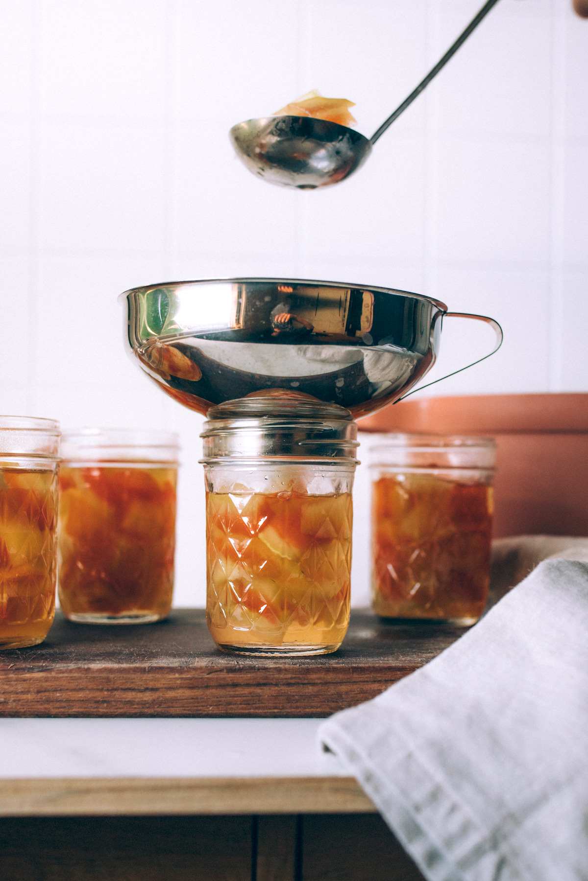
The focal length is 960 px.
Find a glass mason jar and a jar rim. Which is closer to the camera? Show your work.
Glass mason jar: at (279, 522), depth ~ 40.5 cm
Jar rim: at (432, 441), depth ~ 51.6 cm
Depths: 40.5 < 51.6
Answer: glass mason jar
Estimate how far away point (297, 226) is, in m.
0.676
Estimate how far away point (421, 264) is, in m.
0.687
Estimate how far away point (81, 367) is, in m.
0.657
